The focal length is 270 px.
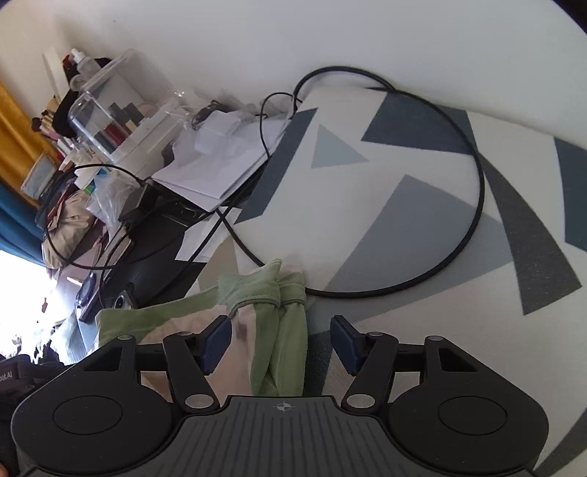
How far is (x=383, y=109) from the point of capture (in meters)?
0.25

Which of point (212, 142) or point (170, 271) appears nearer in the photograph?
point (170, 271)

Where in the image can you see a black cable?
(473,224)

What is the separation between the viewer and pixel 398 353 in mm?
81

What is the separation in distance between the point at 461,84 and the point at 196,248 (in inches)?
13.12

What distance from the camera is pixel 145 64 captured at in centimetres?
41.2

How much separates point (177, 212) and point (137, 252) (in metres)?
0.09

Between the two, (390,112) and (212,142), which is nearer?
(390,112)

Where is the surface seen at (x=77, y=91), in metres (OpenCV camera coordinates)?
(-0.442, -0.358, 0.391)

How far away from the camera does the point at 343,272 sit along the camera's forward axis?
0.20m

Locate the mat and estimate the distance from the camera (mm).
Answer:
(415, 206), 195 mm

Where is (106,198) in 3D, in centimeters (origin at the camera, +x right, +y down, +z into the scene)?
(-36.2, -11.9, 48.0)

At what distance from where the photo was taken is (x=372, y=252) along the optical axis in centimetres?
19.7

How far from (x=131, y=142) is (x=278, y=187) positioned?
0.38 metres

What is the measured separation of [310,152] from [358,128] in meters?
0.06

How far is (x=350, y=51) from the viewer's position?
0.23 m

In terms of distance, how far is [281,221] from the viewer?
0.26 metres

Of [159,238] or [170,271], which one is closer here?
[170,271]

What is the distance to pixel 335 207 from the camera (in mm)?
233
